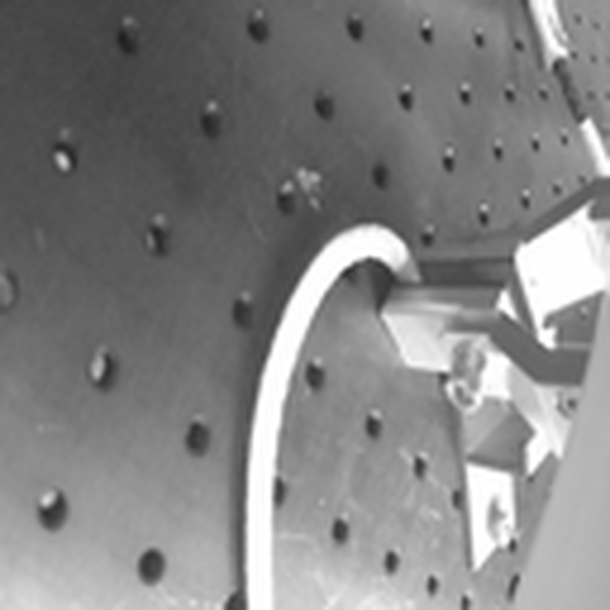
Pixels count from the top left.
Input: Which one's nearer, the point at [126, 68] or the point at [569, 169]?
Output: The point at [126, 68].
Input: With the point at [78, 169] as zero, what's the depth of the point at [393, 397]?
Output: 52 mm.
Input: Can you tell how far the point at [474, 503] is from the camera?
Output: 171 mm.
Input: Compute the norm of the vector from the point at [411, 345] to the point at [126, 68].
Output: 94 mm.
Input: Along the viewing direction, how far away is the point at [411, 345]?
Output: 144 mm.
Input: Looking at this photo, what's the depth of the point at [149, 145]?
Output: 106 mm.
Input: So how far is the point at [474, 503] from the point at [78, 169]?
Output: 150 mm.
